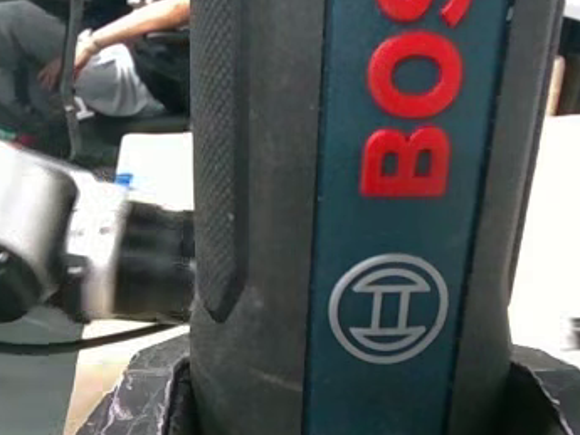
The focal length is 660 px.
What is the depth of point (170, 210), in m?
0.29
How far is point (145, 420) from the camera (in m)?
0.07
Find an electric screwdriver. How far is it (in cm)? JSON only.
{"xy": [375, 22], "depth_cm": 5.6}
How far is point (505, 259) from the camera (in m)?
0.07
